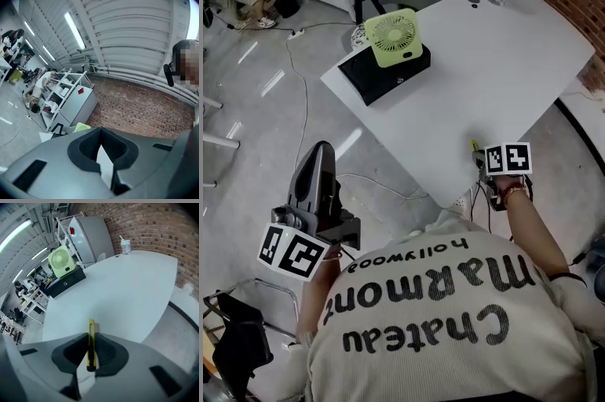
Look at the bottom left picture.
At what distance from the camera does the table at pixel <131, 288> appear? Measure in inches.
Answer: The table at pixel <131, 288> has a depth from the camera of 6.9 in.
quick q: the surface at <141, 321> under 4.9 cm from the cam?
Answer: no
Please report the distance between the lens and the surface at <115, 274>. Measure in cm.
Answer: The camera sees the surface at <115, 274> at a depth of 26.0 cm.
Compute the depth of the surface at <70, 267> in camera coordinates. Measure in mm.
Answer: The distance between the lens and the surface at <70, 267> is 265 mm.
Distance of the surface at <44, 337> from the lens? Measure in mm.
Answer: From the lens, the surface at <44, 337> is about 139 mm away.
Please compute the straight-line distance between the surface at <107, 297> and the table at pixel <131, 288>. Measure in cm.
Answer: The estimated distance from the table at pixel <131, 288> to the surface at <107, 297> is 8.2 cm.
